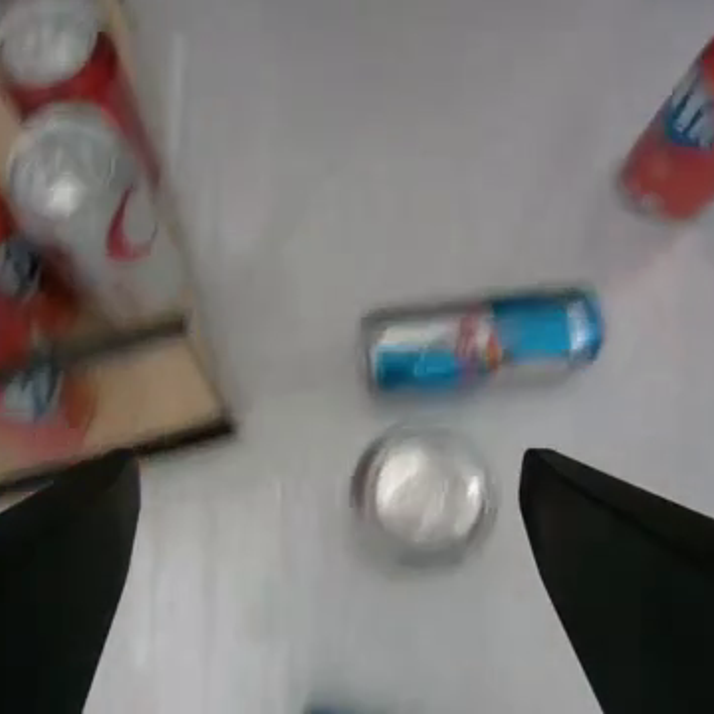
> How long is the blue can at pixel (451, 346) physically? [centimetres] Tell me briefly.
Maybe 13.7 cm.
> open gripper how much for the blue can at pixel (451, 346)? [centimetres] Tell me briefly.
I'd say 4.8 cm.
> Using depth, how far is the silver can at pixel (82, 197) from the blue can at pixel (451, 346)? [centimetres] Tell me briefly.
About 21.5 cm apart.
